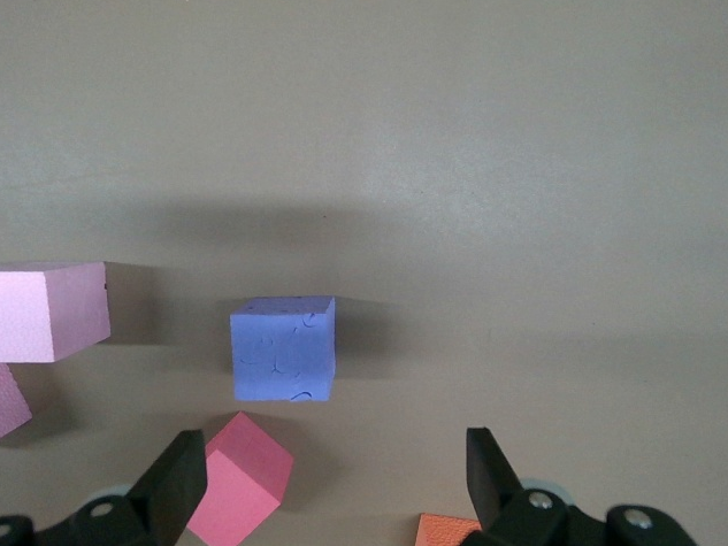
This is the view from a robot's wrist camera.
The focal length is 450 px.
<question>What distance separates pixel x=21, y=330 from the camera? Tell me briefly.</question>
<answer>The estimated depth of pixel x=21, y=330 from the camera is 27.9 cm.</answer>
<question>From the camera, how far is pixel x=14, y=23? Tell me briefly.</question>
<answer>In this image, the depth of pixel x=14, y=23 is roughly 31.4 cm.</answer>
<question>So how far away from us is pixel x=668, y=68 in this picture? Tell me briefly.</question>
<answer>The camera is separated from pixel x=668, y=68 by 31.8 cm.</answer>
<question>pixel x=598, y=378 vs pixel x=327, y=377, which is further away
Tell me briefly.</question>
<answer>Of pixel x=598, y=378 and pixel x=327, y=377, the more distant from the viewpoint is pixel x=598, y=378.</answer>
